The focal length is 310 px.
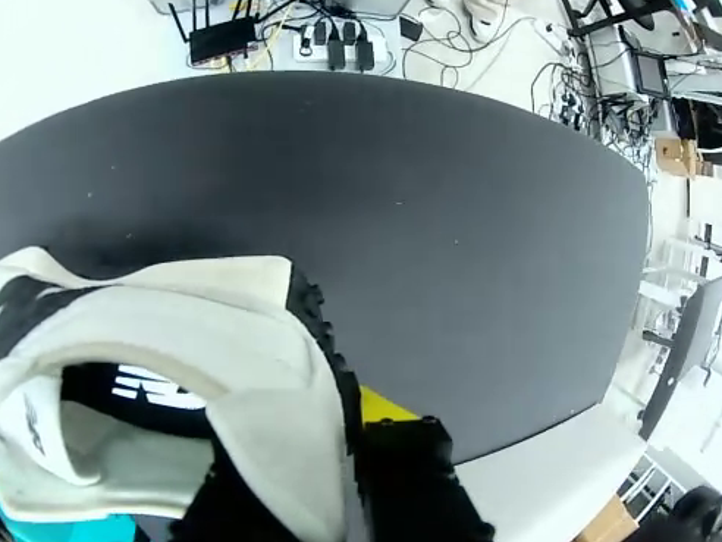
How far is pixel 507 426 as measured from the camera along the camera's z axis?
32.8 centimetres

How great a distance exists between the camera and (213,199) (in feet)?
0.65

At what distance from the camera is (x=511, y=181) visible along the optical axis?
0.25 metres

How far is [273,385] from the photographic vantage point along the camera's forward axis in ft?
0.23

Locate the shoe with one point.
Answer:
(147, 375)

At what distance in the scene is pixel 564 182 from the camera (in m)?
0.26

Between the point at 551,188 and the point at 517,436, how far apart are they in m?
0.32

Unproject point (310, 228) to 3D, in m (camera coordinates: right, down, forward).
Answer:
(-0.036, -0.031, 0.218)

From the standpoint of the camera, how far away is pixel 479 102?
225 mm

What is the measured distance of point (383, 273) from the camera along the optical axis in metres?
0.24

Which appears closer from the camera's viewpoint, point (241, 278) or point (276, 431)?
point (276, 431)

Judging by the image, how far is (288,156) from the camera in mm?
203

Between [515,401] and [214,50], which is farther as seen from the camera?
[214,50]

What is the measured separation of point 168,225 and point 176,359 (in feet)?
0.55

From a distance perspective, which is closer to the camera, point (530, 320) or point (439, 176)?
point (439, 176)

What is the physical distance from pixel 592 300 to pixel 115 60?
4.485 feet

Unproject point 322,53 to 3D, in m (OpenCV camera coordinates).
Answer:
(-0.093, -0.616, 0.713)

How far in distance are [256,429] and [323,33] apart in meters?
0.95
